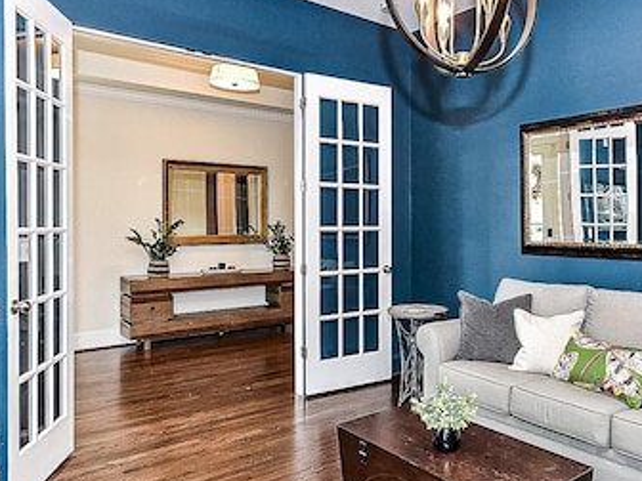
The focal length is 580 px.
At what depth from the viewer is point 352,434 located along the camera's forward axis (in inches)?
95.2

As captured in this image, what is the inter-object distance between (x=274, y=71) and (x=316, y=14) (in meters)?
0.61

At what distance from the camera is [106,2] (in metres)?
3.79

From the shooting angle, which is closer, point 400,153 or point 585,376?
point 585,376

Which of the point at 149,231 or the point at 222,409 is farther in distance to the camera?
the point at 149,231

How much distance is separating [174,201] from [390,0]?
199 inches

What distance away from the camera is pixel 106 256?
6.70 metres

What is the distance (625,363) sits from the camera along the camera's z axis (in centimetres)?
254

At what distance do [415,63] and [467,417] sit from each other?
371cm

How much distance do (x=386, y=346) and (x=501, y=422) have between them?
1927 mm

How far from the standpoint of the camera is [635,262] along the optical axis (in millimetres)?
3242

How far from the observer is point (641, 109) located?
317 centimetres

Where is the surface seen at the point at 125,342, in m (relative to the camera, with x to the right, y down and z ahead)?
(-2.00, 1.08, 6.71)

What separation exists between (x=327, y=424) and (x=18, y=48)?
2.70m

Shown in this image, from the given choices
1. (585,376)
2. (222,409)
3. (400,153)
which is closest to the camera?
(585,376)

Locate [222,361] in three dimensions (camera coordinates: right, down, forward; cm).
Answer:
(-87, 113, 576)

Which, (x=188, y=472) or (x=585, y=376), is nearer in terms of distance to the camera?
(x=585, y=376)

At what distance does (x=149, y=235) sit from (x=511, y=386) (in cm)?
494

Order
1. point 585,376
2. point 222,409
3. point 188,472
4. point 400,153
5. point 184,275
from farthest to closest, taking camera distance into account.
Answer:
point 184,275
point 400,153
point 222,409
point 188,472
point 585,376

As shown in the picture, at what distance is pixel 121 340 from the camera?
6717 mm

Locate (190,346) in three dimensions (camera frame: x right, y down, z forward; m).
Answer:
(-1.31, 1.11, 6.51)

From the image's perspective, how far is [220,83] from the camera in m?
5.48

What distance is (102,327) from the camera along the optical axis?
6.67 m
